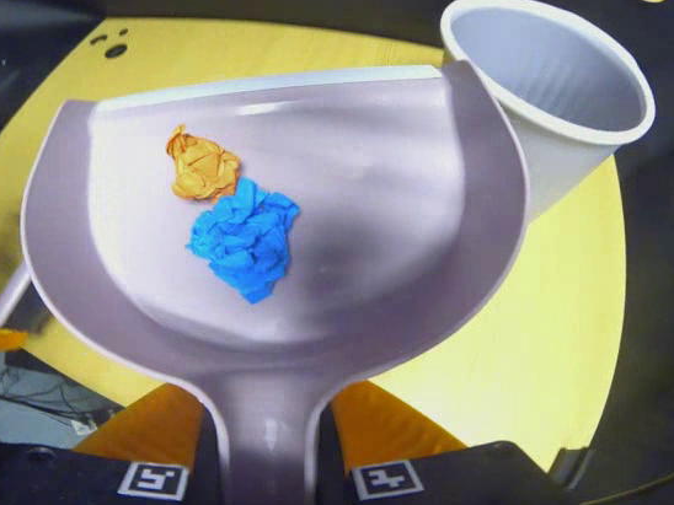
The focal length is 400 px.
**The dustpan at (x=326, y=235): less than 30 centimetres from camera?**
Yes

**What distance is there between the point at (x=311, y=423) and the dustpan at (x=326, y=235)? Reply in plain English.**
Estimated: 8.8 centimetres.

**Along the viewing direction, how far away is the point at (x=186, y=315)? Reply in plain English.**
About 14.9 centimetres from the camera.

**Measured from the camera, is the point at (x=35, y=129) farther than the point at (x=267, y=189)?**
Yes

